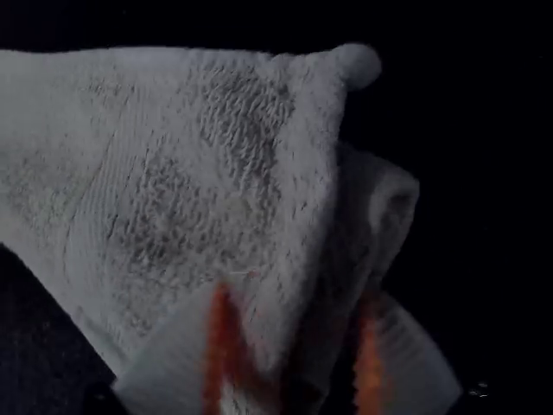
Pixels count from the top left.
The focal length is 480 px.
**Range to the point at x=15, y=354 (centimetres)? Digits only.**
20.3

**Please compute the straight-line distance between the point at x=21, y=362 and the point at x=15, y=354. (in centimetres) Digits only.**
0.7

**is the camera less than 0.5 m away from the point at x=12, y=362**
yes

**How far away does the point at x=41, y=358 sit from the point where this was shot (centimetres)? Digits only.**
19.0

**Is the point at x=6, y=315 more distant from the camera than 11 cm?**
yes

